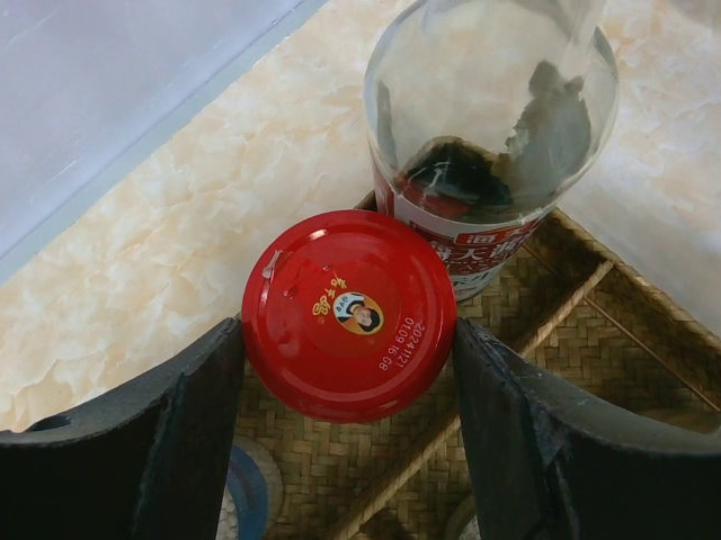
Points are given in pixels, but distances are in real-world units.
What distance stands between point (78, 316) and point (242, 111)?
0.169 meters

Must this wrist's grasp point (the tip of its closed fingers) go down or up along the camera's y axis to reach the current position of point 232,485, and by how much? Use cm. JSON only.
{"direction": "down", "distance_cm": 6.4}

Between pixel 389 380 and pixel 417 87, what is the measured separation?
78mm

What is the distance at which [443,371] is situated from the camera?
27.2 centimetres

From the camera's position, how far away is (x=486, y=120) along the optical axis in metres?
0.114

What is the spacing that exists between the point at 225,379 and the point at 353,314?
0.041m

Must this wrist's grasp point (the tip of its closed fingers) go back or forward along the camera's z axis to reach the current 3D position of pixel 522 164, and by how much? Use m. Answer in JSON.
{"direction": "back", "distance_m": 0.028}

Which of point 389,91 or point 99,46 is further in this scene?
point 99,46

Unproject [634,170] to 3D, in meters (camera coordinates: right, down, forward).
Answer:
(0.166, -0.060, 0.297)

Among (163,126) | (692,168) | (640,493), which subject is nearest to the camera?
(640,493)

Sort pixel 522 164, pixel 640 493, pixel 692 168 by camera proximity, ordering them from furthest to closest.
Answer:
pixel 692 168, pixel 522 164, pixel 640 493

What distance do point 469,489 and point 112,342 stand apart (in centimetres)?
22.4

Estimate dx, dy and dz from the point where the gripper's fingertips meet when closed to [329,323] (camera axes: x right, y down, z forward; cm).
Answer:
(-0.5, -0.4, -0.6)

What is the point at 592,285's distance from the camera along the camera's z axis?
8.62 inches

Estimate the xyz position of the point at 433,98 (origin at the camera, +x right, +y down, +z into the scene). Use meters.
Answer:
(0.017, -0.041, 0.115)

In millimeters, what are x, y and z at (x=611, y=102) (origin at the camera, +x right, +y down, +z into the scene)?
(62, -42, 122)

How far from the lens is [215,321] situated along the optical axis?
290mm

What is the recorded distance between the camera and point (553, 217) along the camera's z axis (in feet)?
0.771

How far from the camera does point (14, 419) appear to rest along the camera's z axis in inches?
11.16

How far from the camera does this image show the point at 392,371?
13.8cm

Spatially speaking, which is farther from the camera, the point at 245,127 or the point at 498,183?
the point at 245,127

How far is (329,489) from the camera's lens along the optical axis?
10.31 inches

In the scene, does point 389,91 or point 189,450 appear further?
point 389,91

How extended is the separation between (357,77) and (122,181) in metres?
0.172

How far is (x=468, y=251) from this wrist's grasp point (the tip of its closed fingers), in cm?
4.7

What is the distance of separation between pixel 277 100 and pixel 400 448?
23.3 centimetres

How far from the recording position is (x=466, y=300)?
283 mm
